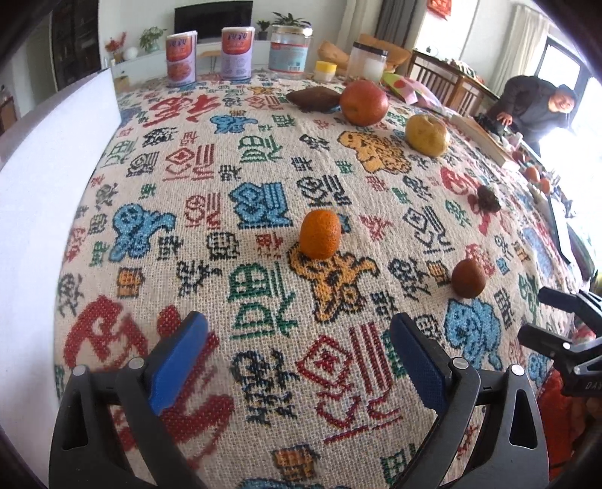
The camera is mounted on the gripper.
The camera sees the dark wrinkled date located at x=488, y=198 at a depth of 0.223 m.
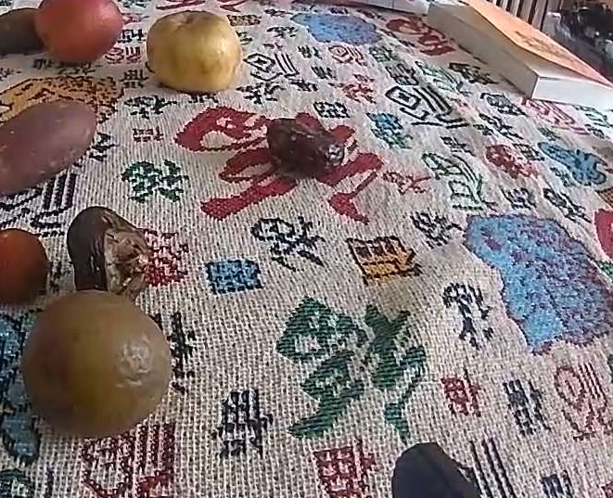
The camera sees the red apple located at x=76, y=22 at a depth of 0.377 m.
